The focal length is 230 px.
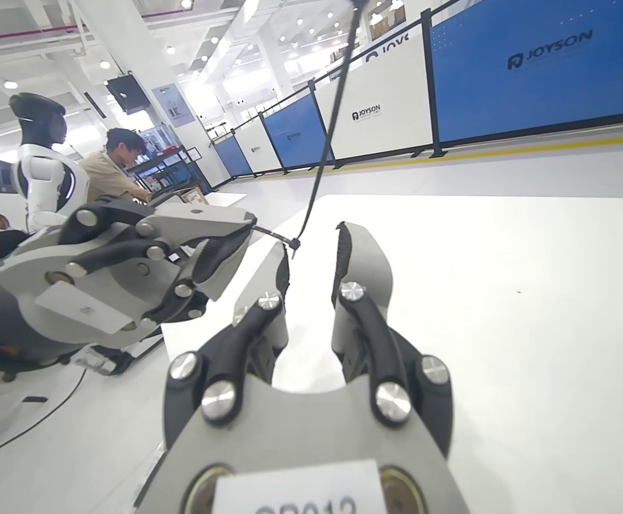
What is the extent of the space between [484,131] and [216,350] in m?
2.350

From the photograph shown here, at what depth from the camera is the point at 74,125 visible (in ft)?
11.560

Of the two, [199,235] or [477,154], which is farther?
[477,154]

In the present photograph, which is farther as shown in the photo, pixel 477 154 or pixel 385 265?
pixel 477 154

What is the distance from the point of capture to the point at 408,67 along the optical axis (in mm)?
1674

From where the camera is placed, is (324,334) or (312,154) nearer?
(324,334)

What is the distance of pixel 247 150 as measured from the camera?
3.718 metres

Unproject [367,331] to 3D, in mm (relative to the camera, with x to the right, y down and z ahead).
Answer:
(19, 24, 74)

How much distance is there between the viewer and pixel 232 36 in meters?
4.153

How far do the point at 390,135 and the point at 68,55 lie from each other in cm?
480.3

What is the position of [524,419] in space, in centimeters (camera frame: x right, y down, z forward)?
(17.3, 13.1, 18.2)

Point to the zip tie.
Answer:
(335, 114)

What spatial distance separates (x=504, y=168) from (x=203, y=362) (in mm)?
2051

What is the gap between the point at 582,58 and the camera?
1141 mm

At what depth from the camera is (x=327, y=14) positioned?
14.232 ft

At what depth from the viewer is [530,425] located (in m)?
0.178

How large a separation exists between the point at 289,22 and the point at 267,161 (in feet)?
10.775

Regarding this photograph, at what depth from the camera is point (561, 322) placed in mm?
218
